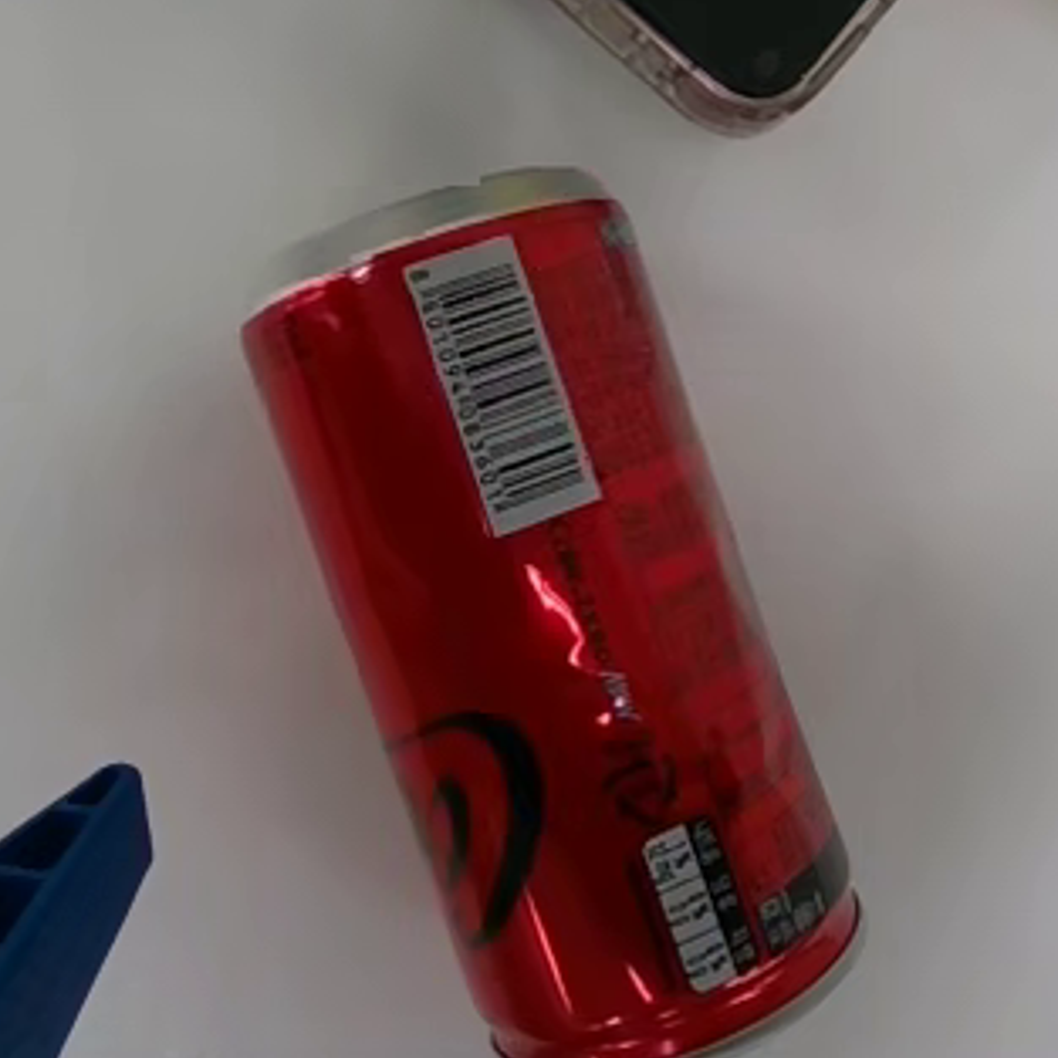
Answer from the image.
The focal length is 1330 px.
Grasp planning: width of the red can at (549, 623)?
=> About 4.8 cm.
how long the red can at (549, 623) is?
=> About 9.8 cm.
